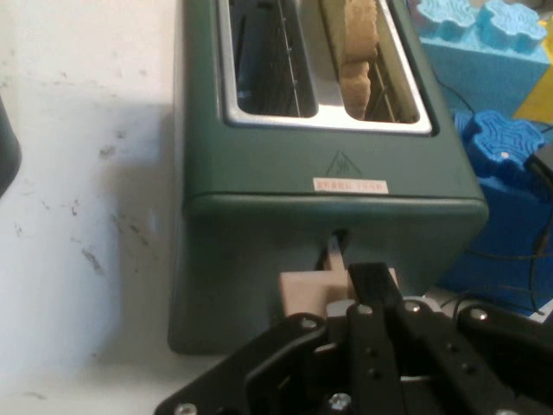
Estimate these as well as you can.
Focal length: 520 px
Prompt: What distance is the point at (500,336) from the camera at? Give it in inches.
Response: about 5.2 inches

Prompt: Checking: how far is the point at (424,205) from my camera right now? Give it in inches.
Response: about 8.2 inches

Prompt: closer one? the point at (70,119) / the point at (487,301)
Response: the point at (70,119)

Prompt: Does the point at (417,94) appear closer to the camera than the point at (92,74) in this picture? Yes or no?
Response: yes

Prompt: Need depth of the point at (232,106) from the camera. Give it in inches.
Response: about 8.8 inches

